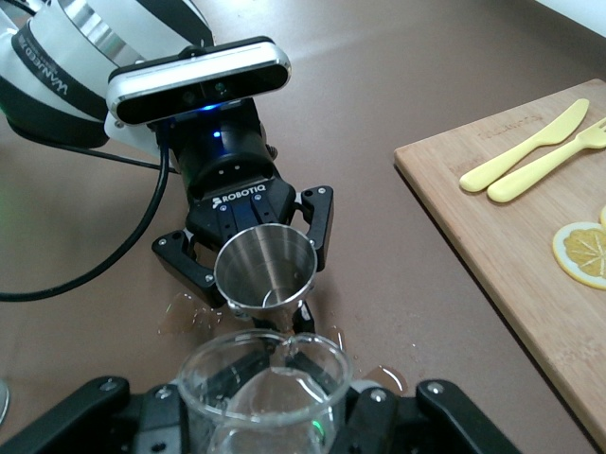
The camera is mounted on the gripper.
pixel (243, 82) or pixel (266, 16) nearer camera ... pixel (243, 82)
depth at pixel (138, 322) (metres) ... 0.34
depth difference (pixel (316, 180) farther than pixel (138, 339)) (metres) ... 0.08
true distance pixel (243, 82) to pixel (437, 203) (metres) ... 0.21
